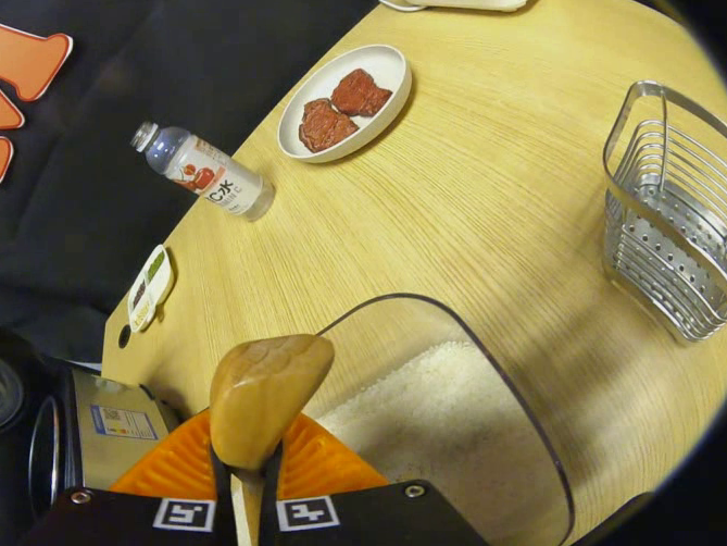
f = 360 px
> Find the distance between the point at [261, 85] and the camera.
51.7 centimetres.
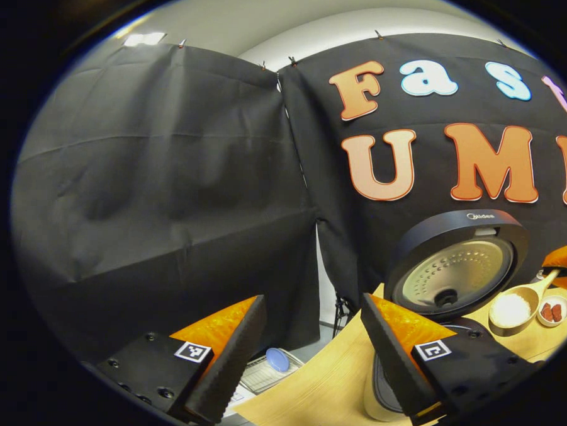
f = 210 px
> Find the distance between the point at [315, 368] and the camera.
35.8 centimetres.
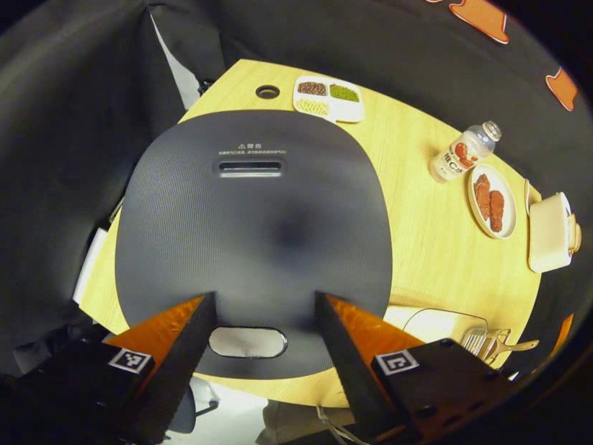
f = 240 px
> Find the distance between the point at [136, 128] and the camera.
77.0 centimetres.
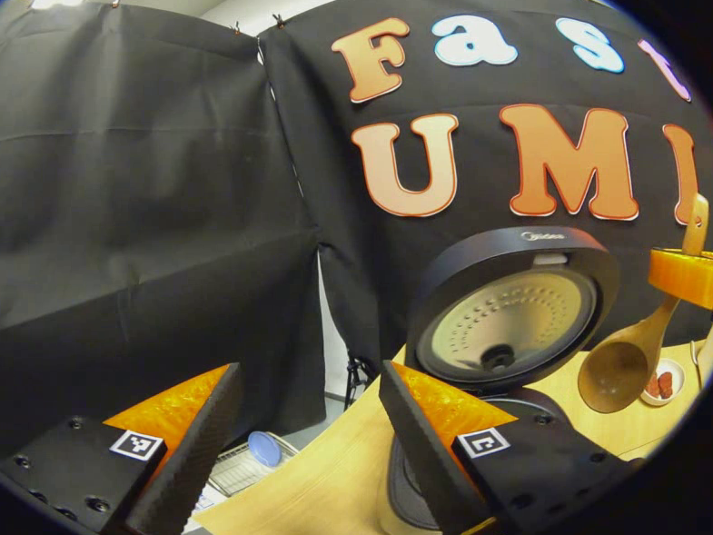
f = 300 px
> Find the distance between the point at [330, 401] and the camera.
154.1 centimetres.
